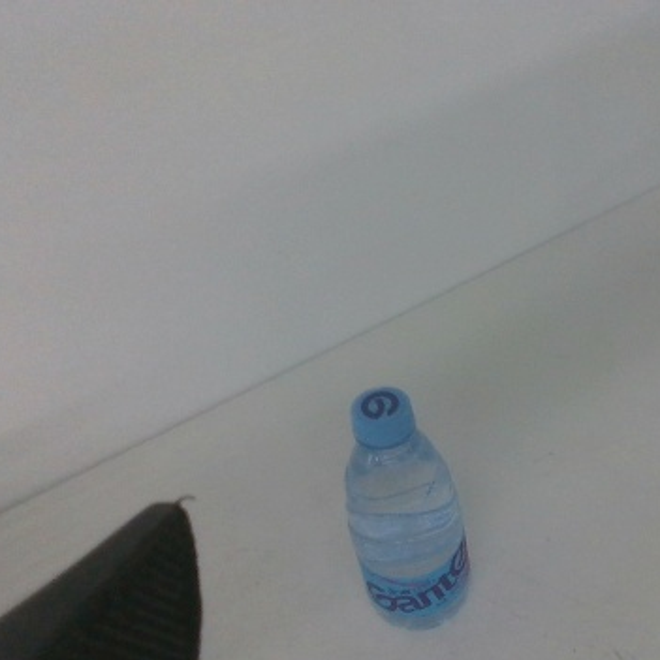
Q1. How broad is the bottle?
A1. To grasp the bottle, the gripper must open about 60 mm.

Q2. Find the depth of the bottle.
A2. In camera coordinates, the bottle has a depth of 425 mm.

